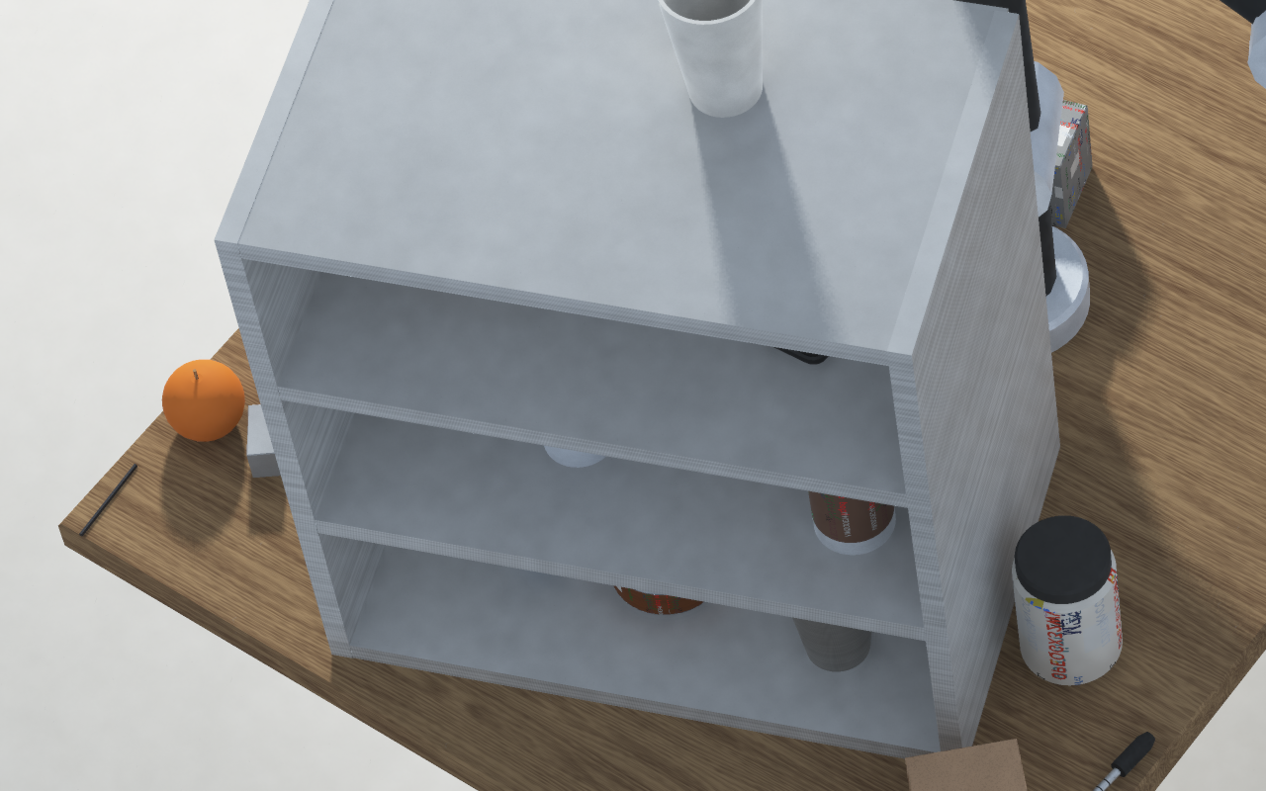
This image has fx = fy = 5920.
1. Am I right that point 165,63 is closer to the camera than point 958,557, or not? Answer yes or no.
no
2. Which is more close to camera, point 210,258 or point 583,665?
point 583,665
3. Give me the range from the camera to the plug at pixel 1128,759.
4.1 meters
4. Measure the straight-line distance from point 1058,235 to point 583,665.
0.5 meters
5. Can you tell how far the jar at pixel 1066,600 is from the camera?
4.1 meters
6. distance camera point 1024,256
4.1 meters
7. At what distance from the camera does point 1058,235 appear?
4.4 meters
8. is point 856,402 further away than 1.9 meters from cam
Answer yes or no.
yes
